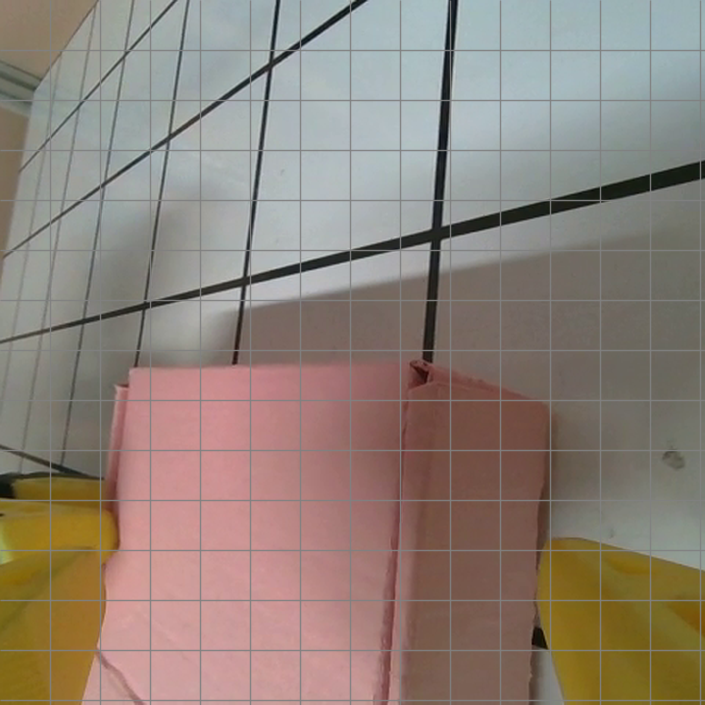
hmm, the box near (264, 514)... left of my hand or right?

Left

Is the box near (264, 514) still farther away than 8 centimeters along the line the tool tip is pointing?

No

